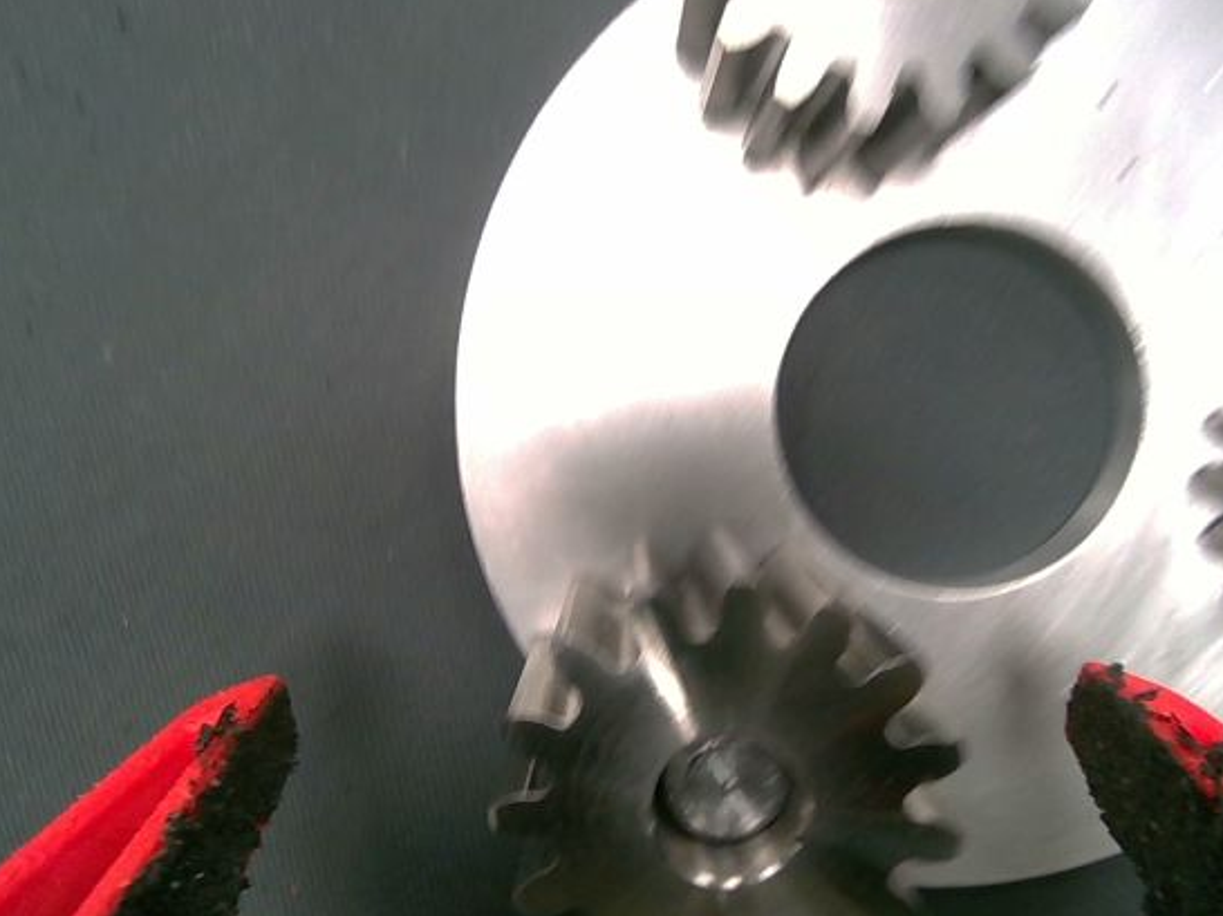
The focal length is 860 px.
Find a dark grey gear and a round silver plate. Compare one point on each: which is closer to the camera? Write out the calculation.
Dark grey gear: at (800, 693), depth ≈ 9.0 cm
Round silver plate: at (621, 402), depth ≈ 11.8 cm
Compare the depths: 9.0 < 11.8
Closer to the camera: dark grey gear
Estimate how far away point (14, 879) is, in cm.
6.5
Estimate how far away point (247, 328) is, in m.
0.123
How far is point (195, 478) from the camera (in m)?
0.125
